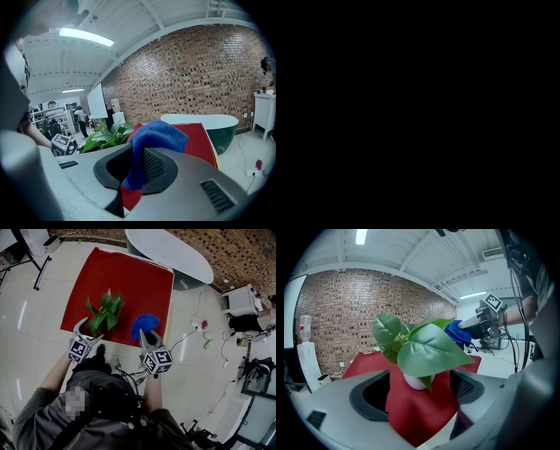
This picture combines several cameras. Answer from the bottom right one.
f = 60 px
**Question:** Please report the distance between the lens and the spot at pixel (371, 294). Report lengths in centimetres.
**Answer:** 123.4 centimetres.

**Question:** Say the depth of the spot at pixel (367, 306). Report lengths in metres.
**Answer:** 1.210 metres.

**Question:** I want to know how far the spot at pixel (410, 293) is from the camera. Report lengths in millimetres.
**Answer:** 1953 millimetres.

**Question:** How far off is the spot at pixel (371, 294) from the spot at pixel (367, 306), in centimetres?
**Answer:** 33.0 centimetres.

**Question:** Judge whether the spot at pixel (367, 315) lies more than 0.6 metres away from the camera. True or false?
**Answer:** True.

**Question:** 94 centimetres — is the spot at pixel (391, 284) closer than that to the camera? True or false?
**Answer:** False.

